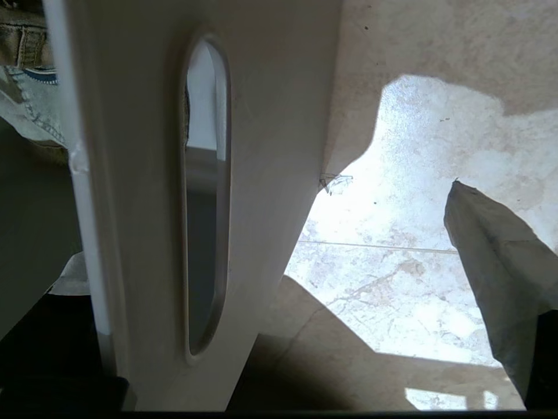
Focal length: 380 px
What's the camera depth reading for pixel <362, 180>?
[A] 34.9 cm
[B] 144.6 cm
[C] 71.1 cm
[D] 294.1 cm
A
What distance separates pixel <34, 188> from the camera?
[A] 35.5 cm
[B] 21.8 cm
A
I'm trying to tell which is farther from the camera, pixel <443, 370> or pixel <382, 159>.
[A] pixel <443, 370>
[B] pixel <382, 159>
A
